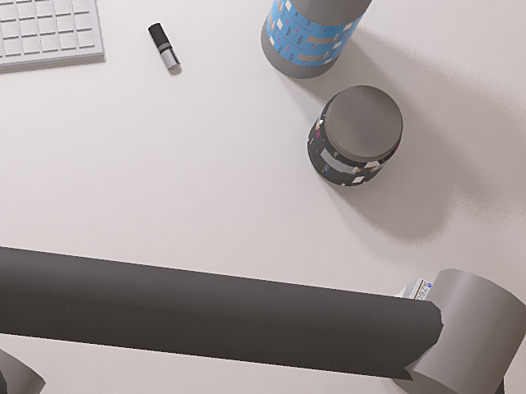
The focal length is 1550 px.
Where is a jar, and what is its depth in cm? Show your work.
Location: (355, 135)
Edge pixels: (321, 114), (390, 157)
Span in pixels = √((390 − 321)² + (157 − 114)²) = 81 px
Actual span ≈ 8.2 cm
Distance = focal length × actual span / span in pixels = 1550 × 8.2 / 81 = 156.9 cm
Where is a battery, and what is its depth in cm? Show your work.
Location: (163, 46)
Edge pixels: (152, 24), (175, 67)
Span in pixels = √((175 − 152)² + (67 − 24)²) = 49 px
Actual span ≈ 5.2 cm
Distance = focal length × actual span / span in pixels = 1550 × 5.2 / 49 = 164.5 cm
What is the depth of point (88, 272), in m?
1.07
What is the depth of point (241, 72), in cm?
164.9
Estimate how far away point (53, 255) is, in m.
1.08
